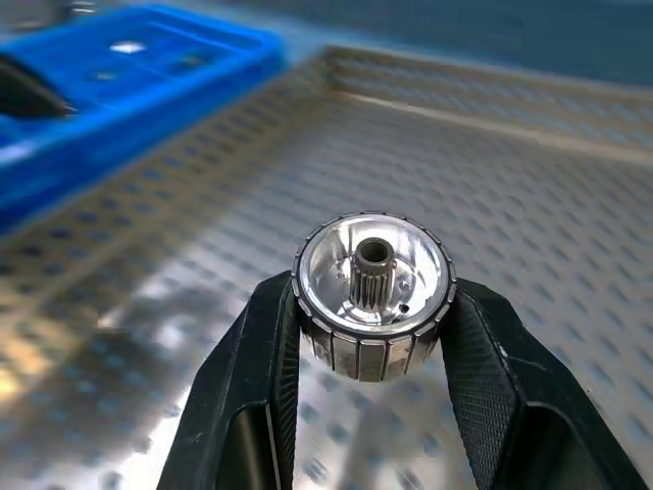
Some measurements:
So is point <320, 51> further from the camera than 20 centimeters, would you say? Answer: Yes.
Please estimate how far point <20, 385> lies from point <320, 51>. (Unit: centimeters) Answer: Close to 29.9 centimeters.
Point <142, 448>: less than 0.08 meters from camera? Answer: No.
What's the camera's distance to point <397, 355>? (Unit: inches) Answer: Roughly 3.3 inches.
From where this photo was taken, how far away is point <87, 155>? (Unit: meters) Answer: Estimated at 0.225 meters.
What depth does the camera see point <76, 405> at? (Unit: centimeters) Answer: 16.6 centimeters, roughly.
